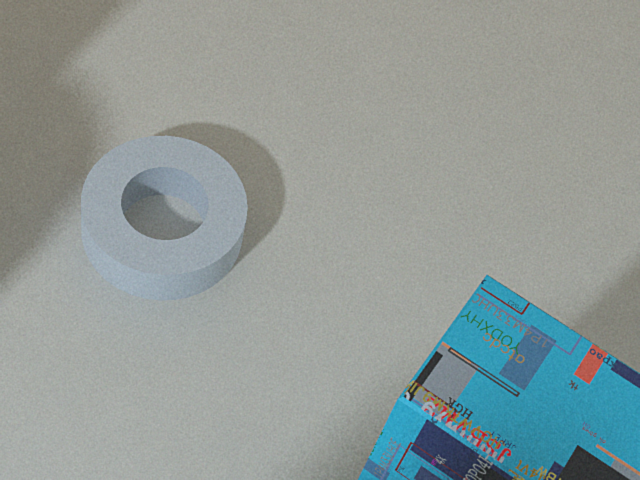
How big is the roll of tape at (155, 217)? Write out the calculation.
Real span: about 6.0 cm
Endpoints: (81, 217), (246, 217)
Apparent span = 246 - 81 = 165 px
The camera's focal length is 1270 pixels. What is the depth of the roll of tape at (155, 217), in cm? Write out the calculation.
Distance = focal length * real span / apparent span = 1270 * 6.0 / 165 = 46.2 cm
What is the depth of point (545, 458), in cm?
26.6
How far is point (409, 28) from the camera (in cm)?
55.3
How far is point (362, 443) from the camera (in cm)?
44.8
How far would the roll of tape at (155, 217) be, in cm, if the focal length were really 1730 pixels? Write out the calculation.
Distance = focal length * real span / apparent span = 1730 * 6.0 / 165 = 62.9 cm
